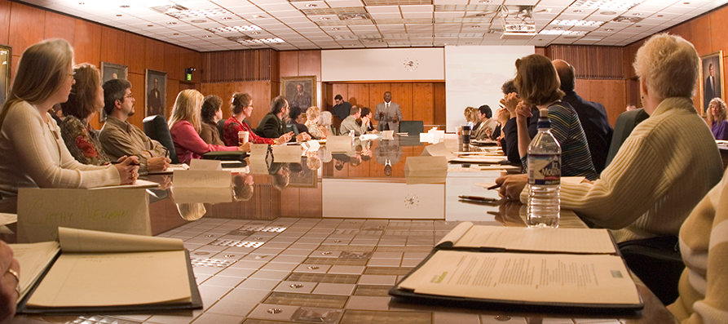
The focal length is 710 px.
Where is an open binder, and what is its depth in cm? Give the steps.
Location: (523, 271)
Edge pixels: (391, 288), (628, 273)
Size in pixels = sqrt((628 - 391)^2 + (288 - 273)^2) = 237 px
Real size: about 32.0 cm
Depth = focal length * real size / size in pixels = 710 * 32.0 / 237 = 95.9 cm
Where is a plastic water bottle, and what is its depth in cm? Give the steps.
Location: (544, 176)
Edge pixels: (543, 226), (544, 110)
Size in pixels = sqrt((544 - 543)^2 + (226 - 110)^2) = 116 px
Real size: about 22.3 cm
Depth = focal length * real size / size in pixels = 710 * 22.3 / 116 = 136.5 cm
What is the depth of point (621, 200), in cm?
140.2
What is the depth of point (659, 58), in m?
1.546
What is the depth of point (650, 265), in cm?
132.8
